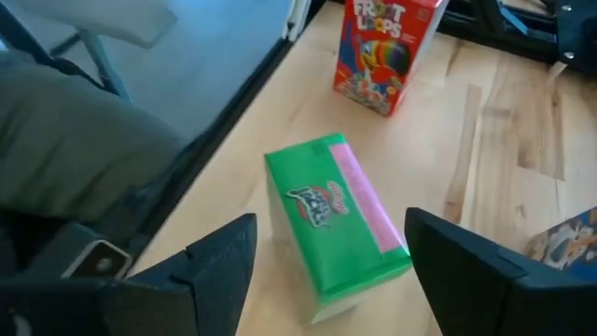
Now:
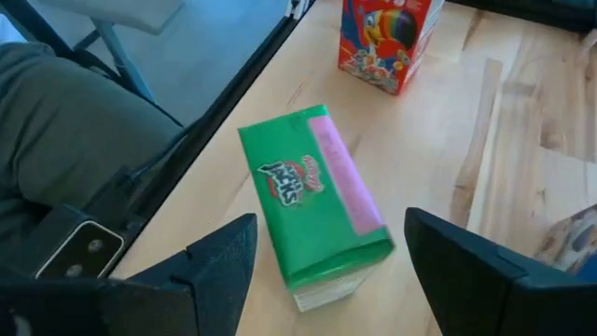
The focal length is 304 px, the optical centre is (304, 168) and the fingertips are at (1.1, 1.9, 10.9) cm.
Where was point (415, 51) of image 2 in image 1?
[407, 79]
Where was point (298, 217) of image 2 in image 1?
[328, 237]
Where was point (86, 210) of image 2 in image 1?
[95, 228]
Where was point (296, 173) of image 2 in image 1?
[322, 197]
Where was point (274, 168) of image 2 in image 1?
[302, 192]
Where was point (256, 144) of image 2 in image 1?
[282, 169]
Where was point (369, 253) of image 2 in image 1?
[393, 269]
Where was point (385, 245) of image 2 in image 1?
[406, 262]
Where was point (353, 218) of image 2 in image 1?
[376, 238]
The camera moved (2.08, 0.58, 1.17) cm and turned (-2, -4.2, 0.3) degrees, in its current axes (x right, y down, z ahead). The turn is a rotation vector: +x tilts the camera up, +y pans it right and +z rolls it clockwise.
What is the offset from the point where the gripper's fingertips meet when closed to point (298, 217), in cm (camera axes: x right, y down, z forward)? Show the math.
Same point in image 1: (328, 237)
Lens distortion: small
Without the rotation = (328, 237) rotated by (2, 4.2, -0.3) degrees = (351, 226)
Disparity in x = 351 - 298 = 53 px
Pixels from centre = 351 - 304 = 47 px
Depth = (focal length × move right - pixels from centre × move ahead) / disparity = (304 × 2.08 - 47 × 1.17) / 53 = (632.32 - 54.99) / 53 = 577.33 / 53 = 10.9 cm
Right of the camera = (x - centre x) × depth / focal length = (298 - 304) × 10.9 / 304 = -0.2 cm
Down from the camera = (y - centre y) × depth / focal length = (217 - 168) × 10.9 / 304 = 1.8 cm
Offset = (right, down, depth) - fingertips = (-0.2, 1.8, 10.9) - (1.1, 1.9, 10.9) = (-1.3, -0.1, 0.0) cm
Between the fingers? yes
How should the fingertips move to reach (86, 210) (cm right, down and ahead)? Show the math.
Same point in image 1: (95, 228)
Lens distortion: small
Without the rotation = (95, 228) rotated by (2, 4.2, -0.3) degrees = (128, 216)
Disparity in x = 128 - 86 = 42 px
Pixels from centre = 128 - 304 = -176 px
Depth = (focal length × move right - pixels from centre × move ahead) / disparity = (304 × 2.08 - (-176) × 1.17) / 42 = (632.32 - (-205.92)) / 42 = 838.24 / 42 = 20.0 cm
Right of the camera ≈ -14.5 cm
Down from the camera ≈ 2.8 cm
Offset = (right, down, depth) - fingertips = (-14.5, 2.8, 20.0) - (1.1, 1.9, 10.9) = (-15.6, 0.9, 9.1) cm
Between the fingers? no
